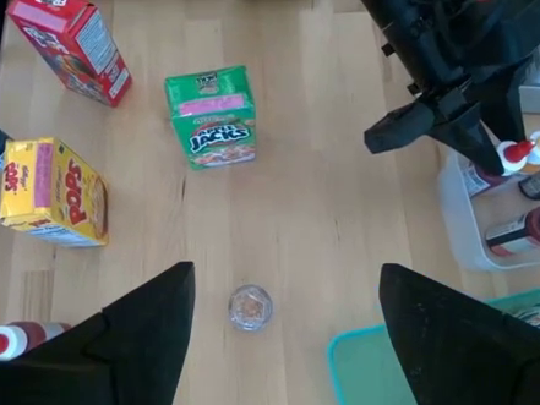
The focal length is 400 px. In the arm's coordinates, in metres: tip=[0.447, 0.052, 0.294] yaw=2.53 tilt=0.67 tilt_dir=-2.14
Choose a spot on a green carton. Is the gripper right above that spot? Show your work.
Green carton: at (208, 97)
Where the gripper would land: (274, 324)
Offset right in the picture: about -0.054 m
Offset up in the picture: about 0.178 m
Picture right, in the arm's axes = (cos(yaw), sin(yaw)) = (cos(2.53), sin(2.53)) = (-0.819, 0.574)
Picture up, in the arm's axes = (-sin(yaw), cos(yaw)) = (-0.574, -0.819)
Move = offset right * picture right + offset up * picture up = -0.054 * (-0.819, 0.574) + 0.178 * (-0.574, -0.819) = (-0.058, -0.177) m
Target = tip + move = (0.447, 0.052) + (-0.058, -0.177) = (0.389, -0.125) m
Length of the move = sqrt((-0.058)^2 + (-0.177)^2) = 0.186 m
Lined up (within 0.02 m)? 0.186 >= 0.02, so no
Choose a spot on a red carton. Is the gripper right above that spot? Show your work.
Red carton: at (58, 20)
Where the gripper would land: (274, 324)
Offset right in the picture: about -0.194 m
Offset up in the picture: about 0.260 m
Picture right, in the arm's axes = (cos(yaw), sin(yaw)) = (cos(2.53), sin(2.53)) = (-0.819, 0.574)
Picture up, in the arm's axes = (-sin(yaw), cos(yaw)) = (-0.574, -0.819)
Move = offset right * picture right + offset up * picture up = -0.194 * (-0.819, 0.574) + 0.260 * (-0.574, -0.819) = (0.010, -0.324) m
Target = tip + move = (0.447, 0.052) + (0.010, -0.324) = (0.457, -0.272) m
Length of the move = sqrt(0.010^2 + (-0.324)^2) = 0.324 m
Lined up (within 0.02 m)? 0.324 >= 0.02, so no
